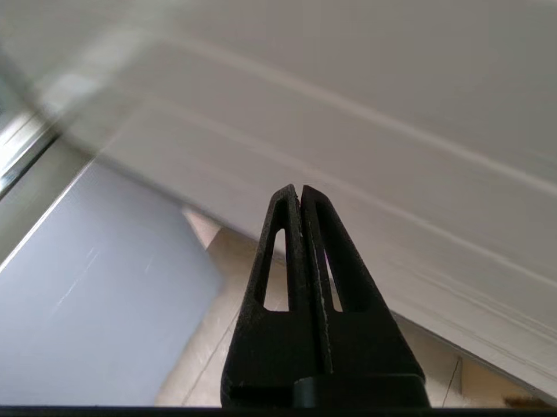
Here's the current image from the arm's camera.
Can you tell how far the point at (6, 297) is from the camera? roughly 16.1 inches
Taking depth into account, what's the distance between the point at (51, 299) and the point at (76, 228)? roughly 3.9 inches
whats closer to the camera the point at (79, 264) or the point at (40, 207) the point at (40, 207)
